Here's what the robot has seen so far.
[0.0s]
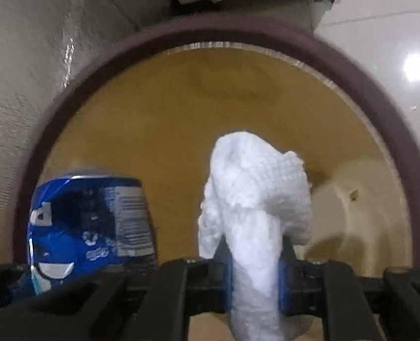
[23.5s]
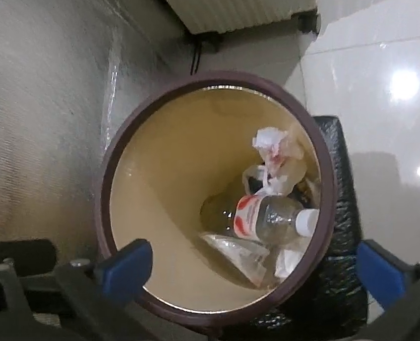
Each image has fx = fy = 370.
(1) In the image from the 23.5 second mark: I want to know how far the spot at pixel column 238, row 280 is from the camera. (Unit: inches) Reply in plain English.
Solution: About 20.3 inches from the camera.
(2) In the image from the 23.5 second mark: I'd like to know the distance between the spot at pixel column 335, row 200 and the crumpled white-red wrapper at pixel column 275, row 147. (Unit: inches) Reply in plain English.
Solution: roughly 4.2 inches
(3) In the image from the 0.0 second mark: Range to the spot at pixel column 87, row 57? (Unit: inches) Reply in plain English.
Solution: The depth is 18.7 inches.
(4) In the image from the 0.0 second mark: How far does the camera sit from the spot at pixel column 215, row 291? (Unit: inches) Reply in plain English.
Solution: Approximately 3.8 inches.
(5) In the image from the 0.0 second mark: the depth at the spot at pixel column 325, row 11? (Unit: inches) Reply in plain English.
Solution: About 27.7 inches from the camera.
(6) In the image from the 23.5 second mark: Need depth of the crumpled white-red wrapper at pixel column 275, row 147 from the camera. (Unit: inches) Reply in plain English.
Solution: I'd estimate 15.0 inches.
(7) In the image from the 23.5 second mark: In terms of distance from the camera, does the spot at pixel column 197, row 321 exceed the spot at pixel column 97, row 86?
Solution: No.
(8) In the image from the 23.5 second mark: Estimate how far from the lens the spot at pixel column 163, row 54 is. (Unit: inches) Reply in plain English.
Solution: Roughly 32.1 inches.
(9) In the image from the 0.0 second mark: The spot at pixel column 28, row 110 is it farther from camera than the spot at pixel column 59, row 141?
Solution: Yes.
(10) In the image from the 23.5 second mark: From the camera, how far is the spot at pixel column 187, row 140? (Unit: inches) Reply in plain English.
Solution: It's roughly 18.0 inches from the lens.
